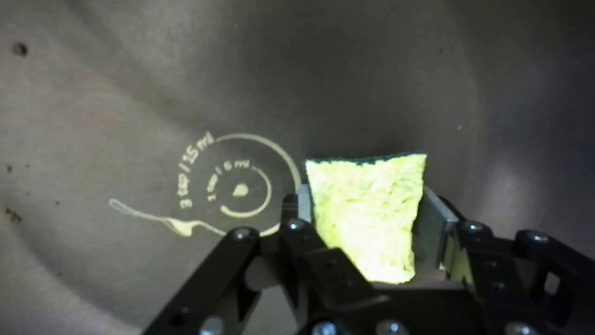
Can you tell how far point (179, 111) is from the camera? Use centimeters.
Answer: Somewhere near 14.8cm.
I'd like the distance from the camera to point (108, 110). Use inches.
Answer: 5.7in or so.
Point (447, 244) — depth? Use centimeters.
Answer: The camera is 12.9cm from point (447, 244).
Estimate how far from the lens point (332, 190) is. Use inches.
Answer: 5.8in, roughly.
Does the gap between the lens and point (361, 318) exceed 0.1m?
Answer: Nope
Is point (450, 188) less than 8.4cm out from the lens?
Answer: Nope
